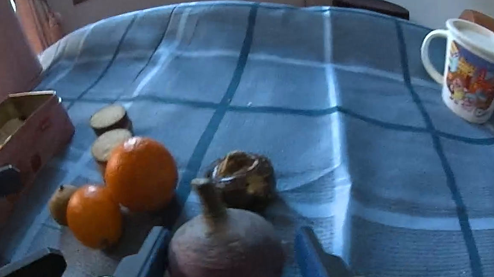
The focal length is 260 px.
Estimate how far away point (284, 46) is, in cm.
30.3
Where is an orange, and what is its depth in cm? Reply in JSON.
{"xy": [140, 176], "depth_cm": 14.1}
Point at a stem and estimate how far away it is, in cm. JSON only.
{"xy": [214, 207], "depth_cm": 10.1}
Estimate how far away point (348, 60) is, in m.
0.281
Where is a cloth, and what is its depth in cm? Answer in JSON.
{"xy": [423, 197], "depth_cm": 14.7}
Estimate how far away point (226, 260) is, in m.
0.092
